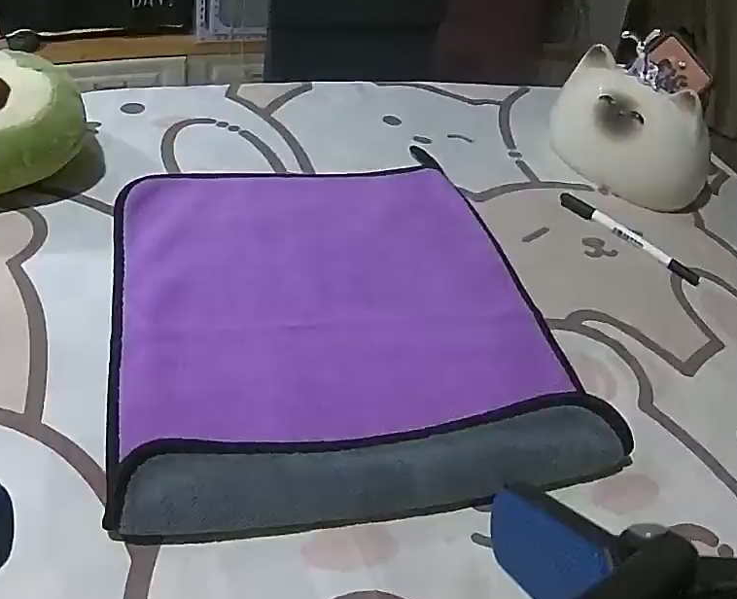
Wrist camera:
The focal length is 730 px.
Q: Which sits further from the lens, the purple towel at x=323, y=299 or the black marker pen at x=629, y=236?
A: the black marker pen
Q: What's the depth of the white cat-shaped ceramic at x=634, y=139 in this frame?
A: about 25.4 inches
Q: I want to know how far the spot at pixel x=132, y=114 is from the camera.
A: about 26.1 inches
